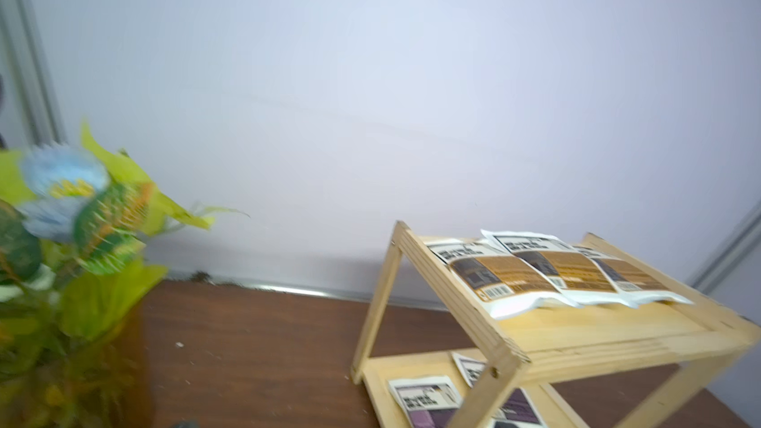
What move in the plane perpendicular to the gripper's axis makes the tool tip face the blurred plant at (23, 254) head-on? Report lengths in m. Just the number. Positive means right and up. (-0.201, 0.000)
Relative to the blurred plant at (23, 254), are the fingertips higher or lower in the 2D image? lower
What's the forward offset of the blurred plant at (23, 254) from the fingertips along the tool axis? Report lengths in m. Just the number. 0.110
